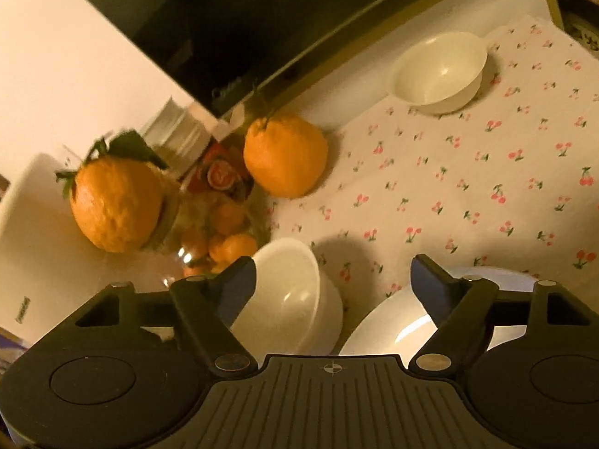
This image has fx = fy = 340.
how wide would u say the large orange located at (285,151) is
~92mm

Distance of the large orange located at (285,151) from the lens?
~354mm

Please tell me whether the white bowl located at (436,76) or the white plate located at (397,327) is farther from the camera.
the white bowl

